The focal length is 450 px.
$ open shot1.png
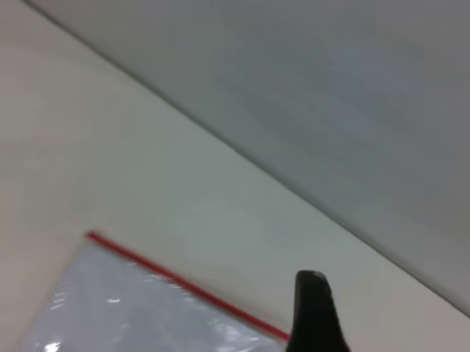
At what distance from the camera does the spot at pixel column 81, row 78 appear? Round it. about 77 centimeters
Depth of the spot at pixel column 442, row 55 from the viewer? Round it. about 38 centimeters
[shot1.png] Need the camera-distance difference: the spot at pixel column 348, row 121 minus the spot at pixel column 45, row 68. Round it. about -26 centimeters
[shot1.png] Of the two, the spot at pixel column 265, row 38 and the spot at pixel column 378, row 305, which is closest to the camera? the spot at pixel column 265, row 38
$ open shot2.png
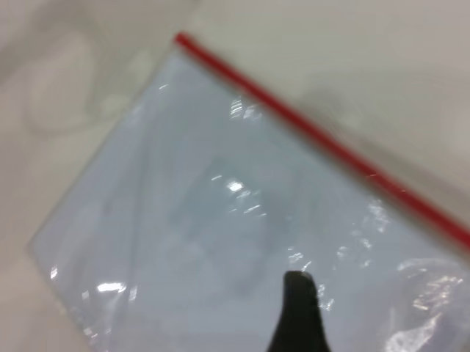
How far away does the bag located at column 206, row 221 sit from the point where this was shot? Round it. about 33 centimeters
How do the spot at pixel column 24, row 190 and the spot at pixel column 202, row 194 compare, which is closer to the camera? the spot at pixel column 202, row 194
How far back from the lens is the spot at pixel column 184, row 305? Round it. about 32 centimeters
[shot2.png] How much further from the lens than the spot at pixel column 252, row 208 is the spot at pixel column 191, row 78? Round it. about 6 centimeters
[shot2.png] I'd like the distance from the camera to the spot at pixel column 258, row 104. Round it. about 33 centimeters
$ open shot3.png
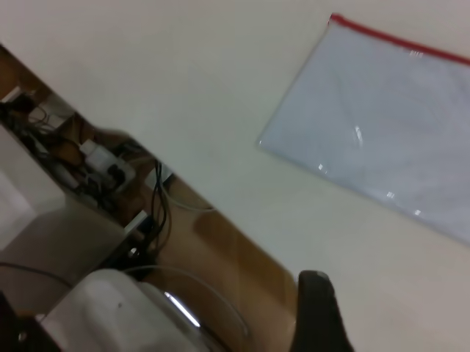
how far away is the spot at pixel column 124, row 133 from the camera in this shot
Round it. about 66 centimeters
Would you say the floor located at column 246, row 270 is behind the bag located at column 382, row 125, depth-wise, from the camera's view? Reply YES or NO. YES
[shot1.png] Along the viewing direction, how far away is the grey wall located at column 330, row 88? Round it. about 50 centimeters
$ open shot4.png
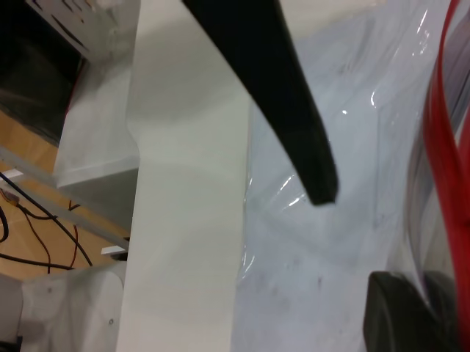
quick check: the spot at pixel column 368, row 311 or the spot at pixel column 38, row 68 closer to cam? the spot at pixel column 368, row 311
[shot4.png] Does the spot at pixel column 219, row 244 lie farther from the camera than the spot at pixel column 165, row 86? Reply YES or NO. NO
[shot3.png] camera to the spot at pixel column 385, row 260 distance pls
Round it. about 53 centimeters
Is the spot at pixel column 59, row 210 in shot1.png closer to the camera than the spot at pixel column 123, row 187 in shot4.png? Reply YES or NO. YES
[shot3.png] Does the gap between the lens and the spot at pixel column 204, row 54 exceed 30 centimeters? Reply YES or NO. YES
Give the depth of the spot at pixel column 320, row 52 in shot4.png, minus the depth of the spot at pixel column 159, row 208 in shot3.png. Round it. -118 centimeters
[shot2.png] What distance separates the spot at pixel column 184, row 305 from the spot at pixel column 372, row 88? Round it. about 20 centimeters
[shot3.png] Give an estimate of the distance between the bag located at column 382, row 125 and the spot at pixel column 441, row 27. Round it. about 17 centimeters
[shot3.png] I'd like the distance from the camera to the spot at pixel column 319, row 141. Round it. about 59 centimeters
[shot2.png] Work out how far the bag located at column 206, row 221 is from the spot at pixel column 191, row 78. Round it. about 13 centimeters
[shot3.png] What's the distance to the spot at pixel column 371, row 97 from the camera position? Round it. about 60 centimeters
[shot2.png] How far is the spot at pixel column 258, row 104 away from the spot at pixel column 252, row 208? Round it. about 8 centimeters
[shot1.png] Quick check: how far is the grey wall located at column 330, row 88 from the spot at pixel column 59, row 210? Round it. about 43 centimeters
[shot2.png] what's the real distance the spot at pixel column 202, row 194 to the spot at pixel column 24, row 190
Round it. about 21 centimeters
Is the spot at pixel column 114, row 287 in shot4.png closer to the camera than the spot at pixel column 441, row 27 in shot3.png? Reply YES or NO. NO
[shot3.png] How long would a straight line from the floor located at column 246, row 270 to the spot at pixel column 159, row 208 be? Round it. about 38 centimeters
